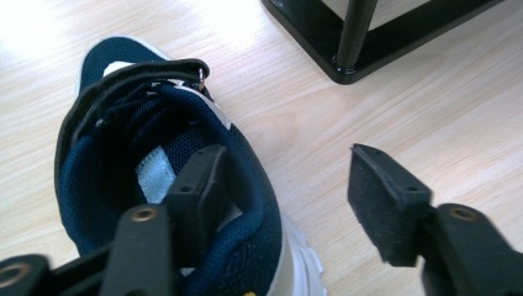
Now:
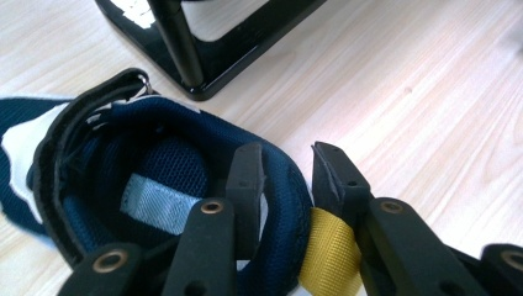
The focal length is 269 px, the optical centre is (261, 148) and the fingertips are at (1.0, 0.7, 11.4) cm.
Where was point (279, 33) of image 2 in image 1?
[432, 35]
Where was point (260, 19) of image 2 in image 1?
[418, 16]
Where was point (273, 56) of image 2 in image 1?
[420, 55]
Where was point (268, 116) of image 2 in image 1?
[411, 110]
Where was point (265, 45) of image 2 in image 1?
[415, 43]
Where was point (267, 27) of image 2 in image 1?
[421, 27]
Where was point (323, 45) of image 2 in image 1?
[476, 53]
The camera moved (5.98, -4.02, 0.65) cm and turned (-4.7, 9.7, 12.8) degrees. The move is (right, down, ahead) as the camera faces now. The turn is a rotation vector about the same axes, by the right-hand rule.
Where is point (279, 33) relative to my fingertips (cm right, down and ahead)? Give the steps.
Same point in image 1: (432, 35)
Lens distortion: small
With the camera's turn undone = (432, 35) rotated by (4.7, -9.7, -12.8) degrees = (350, -11)
Disparity in x = 350 - 279 = 71 px
Pixels from centre = 350 - 261 = 89 px
Depth = (focal length * move right - pixels from centre * move ahead) / disparity = (269 * 5.98 - 89 * 0.65) / 71 = (1608.62 - 57.85) / 71 = 1550.77 / 71 = 21.8 cm
Right of the camera = (x - centre x) * depth / focal length = (279 - 261) * 21.8 / 269 = 1.5 cm
Down from the camera = (y - centre y) * depth / focal length = (33 - 148) * 21.8 / 269 = -9.3 cm
From the fingertips = (right, down, depth) - fingertips = (1.5, -9.3, 21.8) - (1.0, 0.7, 11.4) = (0.5, -10.0, 10.4) cm
Between the fingers? no
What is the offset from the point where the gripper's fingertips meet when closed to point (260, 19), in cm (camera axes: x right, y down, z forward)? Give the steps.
Same point in image 1: (418, 16)
Lens distortion: small
With the camera's turn undone = (418, 16) rotated by (4.7, -9.7, -12.8) degrees = (334, -28)
Disparity in x = 334 - 260 = 74 px
Pixels from centre = 334 - 261 = 73 px
Depth = (focal length * move right - pixels from centre * move ahead) / disparity = (269 * 5.98 - 73 * 0.65) / 74 = (1608.62 - 47.45) / 74 = 1561.17 / 74 = 21.1 cm
Right of the camera = (x - centre x) * depth / focal length = (260 - 261) * 21.1 / 269 = -0.1 cm
Down from the camera = (y - centre y) * depth / focal length = (19 - 148) * 21.1 / 269 = -10.1 cm
From the fingertips = (right, down, depth) - fingertips = (-0.1, -10.1, 21.1) - (1.0, 0.7, 11.4) = (-1.1, -10.8, 9.7) cm
Between the fingers? no
